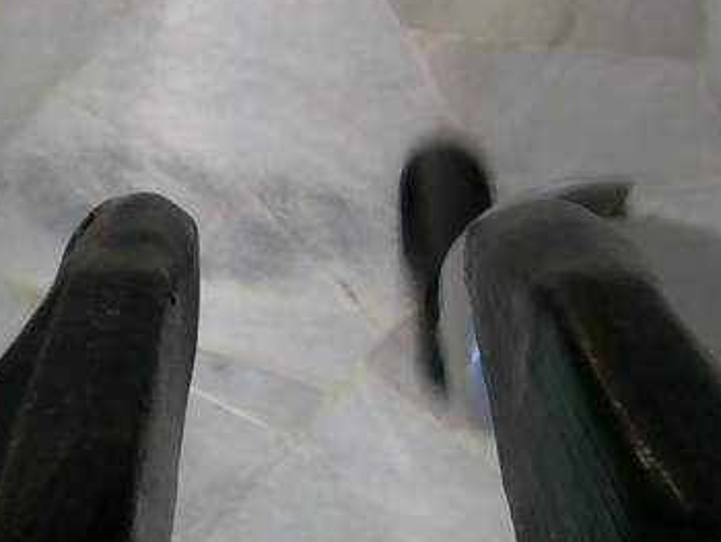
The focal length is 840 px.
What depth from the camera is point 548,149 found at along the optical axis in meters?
0.629

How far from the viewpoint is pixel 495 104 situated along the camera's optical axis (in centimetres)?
62.4

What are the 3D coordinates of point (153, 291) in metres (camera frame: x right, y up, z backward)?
(-0.018, -0.002, -0.072)

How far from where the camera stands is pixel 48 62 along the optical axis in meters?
0.616

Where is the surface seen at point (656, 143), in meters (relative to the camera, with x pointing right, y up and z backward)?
(0.216, 0.096, -0.632)

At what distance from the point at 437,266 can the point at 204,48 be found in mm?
242

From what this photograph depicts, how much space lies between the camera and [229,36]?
24.20 inches

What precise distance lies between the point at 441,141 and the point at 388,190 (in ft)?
0.178

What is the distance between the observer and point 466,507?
0.659 m

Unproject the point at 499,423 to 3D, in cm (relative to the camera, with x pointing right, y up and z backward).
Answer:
(1.5, -1.6, -9.4)

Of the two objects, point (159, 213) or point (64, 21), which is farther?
point (64, 21)

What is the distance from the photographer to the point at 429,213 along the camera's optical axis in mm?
627

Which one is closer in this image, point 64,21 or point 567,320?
point 567,320

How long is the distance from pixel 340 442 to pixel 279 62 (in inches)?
11.50

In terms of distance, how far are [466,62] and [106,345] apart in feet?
1.923

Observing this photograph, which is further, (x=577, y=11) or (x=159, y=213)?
(x=577, y=11)

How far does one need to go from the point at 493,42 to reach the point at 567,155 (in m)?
0.101

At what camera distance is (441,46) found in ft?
2.029

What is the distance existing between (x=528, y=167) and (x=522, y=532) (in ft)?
1.840

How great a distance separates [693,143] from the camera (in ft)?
2.077

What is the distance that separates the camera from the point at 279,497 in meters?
0.657
